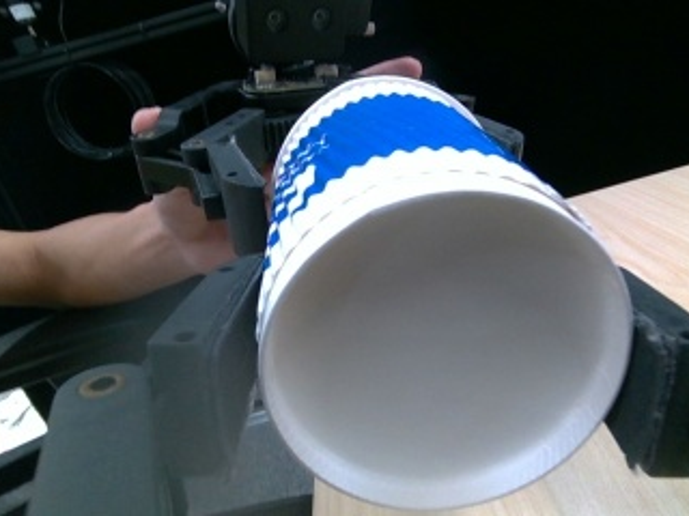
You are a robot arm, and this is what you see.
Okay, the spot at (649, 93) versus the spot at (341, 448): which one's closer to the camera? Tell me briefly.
The spot at (341, 448) is the nearer one.
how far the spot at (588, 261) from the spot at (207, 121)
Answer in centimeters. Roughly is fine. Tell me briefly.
It comes to 15 cm.
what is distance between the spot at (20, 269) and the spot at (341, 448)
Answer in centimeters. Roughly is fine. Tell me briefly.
About 43 cm.
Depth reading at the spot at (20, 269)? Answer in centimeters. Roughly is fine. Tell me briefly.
About 41 cm from the camera.
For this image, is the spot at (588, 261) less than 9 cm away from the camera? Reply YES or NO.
YES
